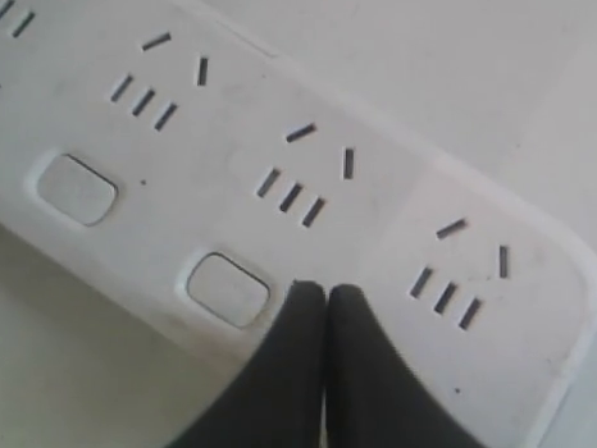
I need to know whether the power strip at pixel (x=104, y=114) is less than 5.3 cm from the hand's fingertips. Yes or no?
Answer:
no
